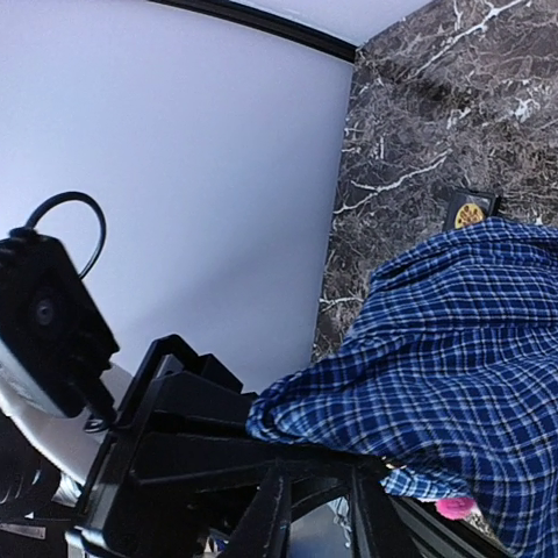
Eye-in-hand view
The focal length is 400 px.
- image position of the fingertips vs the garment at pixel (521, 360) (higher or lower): lower
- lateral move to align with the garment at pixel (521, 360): 0.066 meters to the right
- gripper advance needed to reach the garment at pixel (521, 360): 0.034 meters
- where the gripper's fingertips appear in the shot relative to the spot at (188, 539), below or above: above
